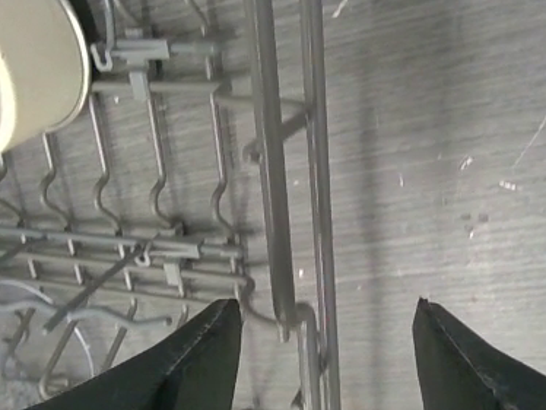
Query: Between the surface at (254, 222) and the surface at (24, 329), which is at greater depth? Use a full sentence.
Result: Of the surface at (254, 222) and the surface at (24, 329), the one farther from the camera is the surface at (24, 329).
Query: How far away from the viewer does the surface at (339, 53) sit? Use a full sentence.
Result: The surface at (339, 53) has a depth from the camera of 21.1 centimeters.
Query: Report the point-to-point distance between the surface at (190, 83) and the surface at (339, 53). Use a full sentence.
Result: A string stretched from the surface at (190, 83) to the surface at (339, 53) would measure 6.2 centimeters.
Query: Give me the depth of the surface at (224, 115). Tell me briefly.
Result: The scene depth at the surface at (224, 115) is 23.8 centimeters.
